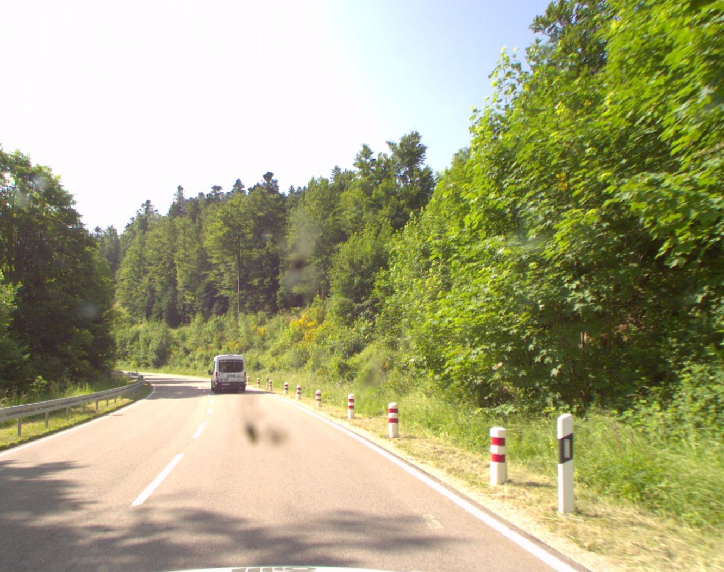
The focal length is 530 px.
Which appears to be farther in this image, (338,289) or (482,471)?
(338,289)

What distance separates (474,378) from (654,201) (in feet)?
15.9

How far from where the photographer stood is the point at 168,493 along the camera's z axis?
594 centimetres

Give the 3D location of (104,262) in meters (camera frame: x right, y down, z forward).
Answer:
(-31.73, -3.12, 61.29)

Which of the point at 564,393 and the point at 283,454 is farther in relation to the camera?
the point at 564,393

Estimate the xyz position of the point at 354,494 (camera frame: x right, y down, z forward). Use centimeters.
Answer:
(-10, 249, 621)

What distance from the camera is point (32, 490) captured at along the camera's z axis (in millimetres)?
6045

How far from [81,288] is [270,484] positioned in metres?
40.3

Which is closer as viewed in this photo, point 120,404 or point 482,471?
point 482,471

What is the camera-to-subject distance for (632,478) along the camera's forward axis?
6612 mm

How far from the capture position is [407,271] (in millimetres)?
31102

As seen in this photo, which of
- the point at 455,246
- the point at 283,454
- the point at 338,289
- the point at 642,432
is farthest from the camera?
the point at 338,289

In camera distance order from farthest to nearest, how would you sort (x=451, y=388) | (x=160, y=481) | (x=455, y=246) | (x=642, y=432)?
(x=451, y=388)
(x=455, y=246)
(x=642, y=432)
(x=160, y=481)

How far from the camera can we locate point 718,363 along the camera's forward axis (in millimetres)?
7887

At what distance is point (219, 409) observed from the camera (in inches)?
759

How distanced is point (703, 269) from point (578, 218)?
8.30 feet

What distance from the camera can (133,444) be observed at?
33.8 feet

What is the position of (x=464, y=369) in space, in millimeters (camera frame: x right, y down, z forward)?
(2018, 1725, 11280)

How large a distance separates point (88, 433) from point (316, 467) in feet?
25.7

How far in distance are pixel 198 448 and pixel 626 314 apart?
841 centimetres

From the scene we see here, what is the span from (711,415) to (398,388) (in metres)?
12.8

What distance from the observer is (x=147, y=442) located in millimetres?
10382

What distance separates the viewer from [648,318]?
9779 mm
